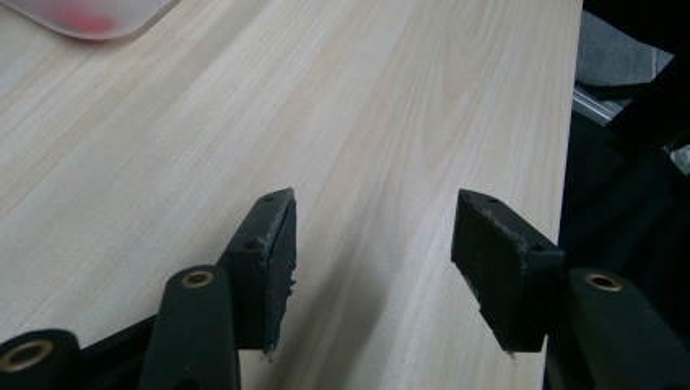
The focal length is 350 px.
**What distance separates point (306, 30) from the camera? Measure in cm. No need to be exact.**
17

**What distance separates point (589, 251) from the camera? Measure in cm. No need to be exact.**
24

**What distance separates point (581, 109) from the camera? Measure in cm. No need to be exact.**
124

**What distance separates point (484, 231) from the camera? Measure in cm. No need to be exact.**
8

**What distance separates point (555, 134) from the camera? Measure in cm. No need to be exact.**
19

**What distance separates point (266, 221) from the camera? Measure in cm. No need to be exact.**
8

